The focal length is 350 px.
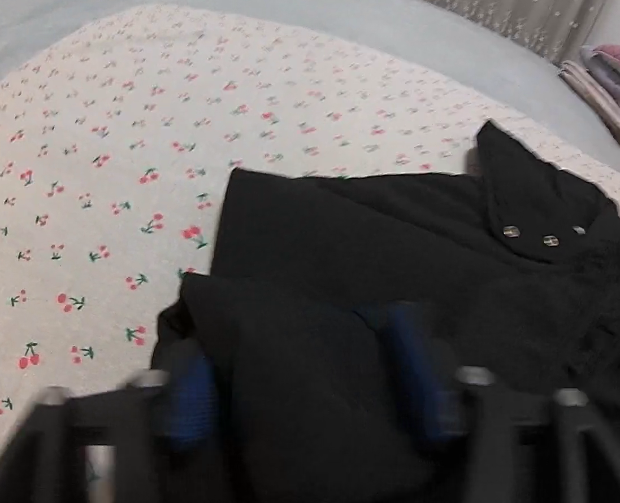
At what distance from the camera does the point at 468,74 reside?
1.724 ft

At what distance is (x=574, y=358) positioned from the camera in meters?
0.180

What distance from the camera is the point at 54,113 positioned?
0.232 m

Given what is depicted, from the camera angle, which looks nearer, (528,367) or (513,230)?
(528,367)

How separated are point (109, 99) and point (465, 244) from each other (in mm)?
328

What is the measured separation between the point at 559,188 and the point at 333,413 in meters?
0.363

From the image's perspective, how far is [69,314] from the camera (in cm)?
14.7

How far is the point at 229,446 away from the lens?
0.076m

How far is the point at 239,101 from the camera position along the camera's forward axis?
11.59 inches

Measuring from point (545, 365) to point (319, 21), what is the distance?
60.1 cm

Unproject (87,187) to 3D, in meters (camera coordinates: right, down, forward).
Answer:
(-0.153, -0.041, 0.198)

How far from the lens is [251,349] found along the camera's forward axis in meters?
0.098

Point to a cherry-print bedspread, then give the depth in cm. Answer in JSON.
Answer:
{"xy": [42, 207], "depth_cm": 17.7}

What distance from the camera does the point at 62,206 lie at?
0.601ft

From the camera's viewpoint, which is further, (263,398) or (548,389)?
(548,389)

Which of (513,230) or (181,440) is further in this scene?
(513,230)

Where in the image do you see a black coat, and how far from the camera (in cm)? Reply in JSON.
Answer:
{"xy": [381, 263], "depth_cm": 19.8}

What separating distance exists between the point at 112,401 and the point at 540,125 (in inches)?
26.34

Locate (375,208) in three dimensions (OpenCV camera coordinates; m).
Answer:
(0.044, -0.029, 0.225)
